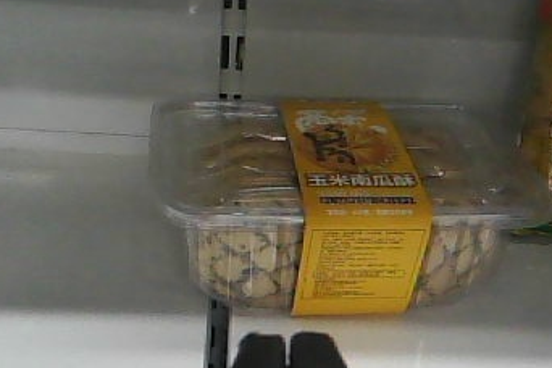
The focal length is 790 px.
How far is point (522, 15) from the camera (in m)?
0.610
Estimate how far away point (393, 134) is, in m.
0.522
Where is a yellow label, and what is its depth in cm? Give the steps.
Position in the image: (363, 197)
Edges: (304, 208), (429, 201)
Size in the image = √((429 − 304)² + (208 − 201)²) = 125 px
True size ≈ 7.2 cm
Depth = focal length × true size / size in the image = 790 × 7.2 / 125 = 45.5 cm
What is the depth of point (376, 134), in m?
0.520
